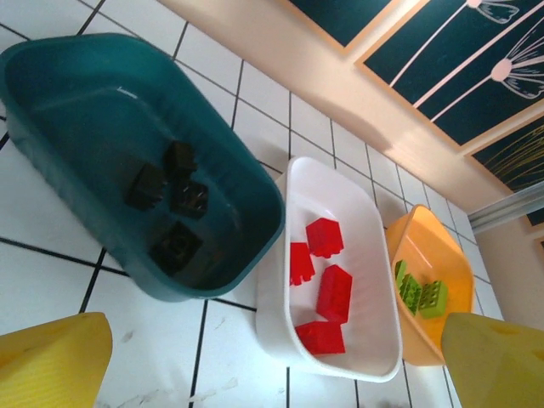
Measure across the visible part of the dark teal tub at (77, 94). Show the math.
True span ≈ 24.3 cm
Edges: (39, 39), (244, 277)
Span in the image = √((244 - 39)² + (277 - 39)²) = 314 px
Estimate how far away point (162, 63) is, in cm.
33.6
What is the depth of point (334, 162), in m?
0.57
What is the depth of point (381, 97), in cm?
60.9
